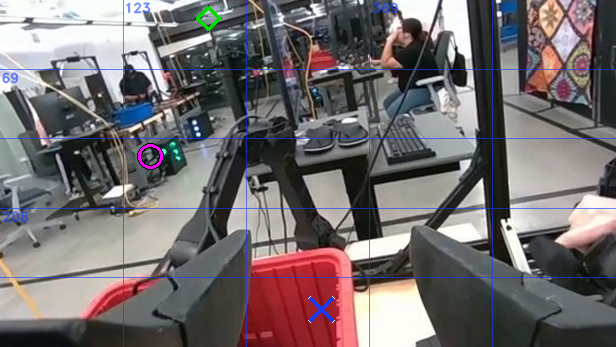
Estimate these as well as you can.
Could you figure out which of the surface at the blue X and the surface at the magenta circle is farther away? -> the surface at the magenta circle
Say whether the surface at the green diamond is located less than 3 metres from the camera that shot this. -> no
